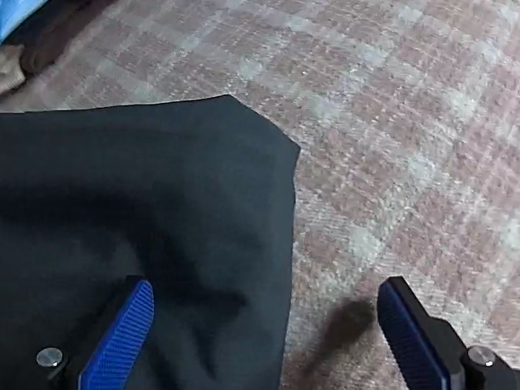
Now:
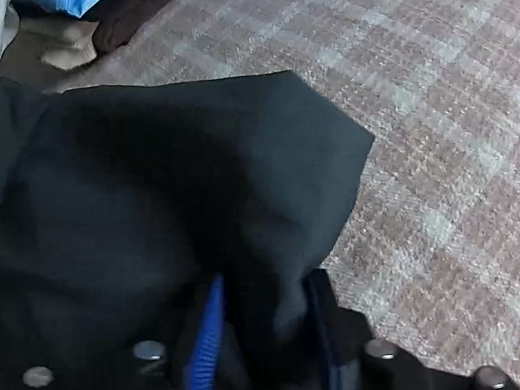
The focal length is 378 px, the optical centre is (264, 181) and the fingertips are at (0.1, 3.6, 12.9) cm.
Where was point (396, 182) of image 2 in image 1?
[319, 199]
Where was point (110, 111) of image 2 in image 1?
[33, 140]
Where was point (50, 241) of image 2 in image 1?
out of view
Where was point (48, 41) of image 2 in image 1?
out of view
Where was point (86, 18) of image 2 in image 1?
[8, 43]
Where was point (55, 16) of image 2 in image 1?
out of view
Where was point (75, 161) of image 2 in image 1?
[6, 189]
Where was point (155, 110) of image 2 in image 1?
[77, 136]
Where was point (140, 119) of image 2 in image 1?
[63, 146]
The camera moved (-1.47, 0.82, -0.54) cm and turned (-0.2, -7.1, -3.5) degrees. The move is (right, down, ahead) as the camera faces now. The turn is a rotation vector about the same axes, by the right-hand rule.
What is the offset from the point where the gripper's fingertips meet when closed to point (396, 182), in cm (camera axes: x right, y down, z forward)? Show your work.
Same point in image 1: (319, 199)
Lens distortion: too large to triangulate
Depth by eye ≈ 14.5 cm
Right of the camera ≈ 5.3 cm
Down from the camera ≈ 0.0 cm
Offset = (right, down, depth) − fingertips = (5.3, 0.0, 14.5) − (0.1, 3.6, 12.9) = (5.2, -3.6, 1.6) cm
Would closing now pinch that exact spot? no
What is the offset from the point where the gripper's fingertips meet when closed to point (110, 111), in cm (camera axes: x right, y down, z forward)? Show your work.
Same point in image 1: (33, 140)
Lens distortion: too large to triangulate
Depth by eye ≈ 15.1 cm
Right of the camera ≈ -6.6 cm
Down from the camera ≈ -3.0 cm
Offset = (right, down, depth) − fingertips = (-6.6, -3.0, 15.1) − (0.1, 3.6, 12.9) = (-6.7, -6.6, 2.2) cm
Would closing now pinch that exact spot? no
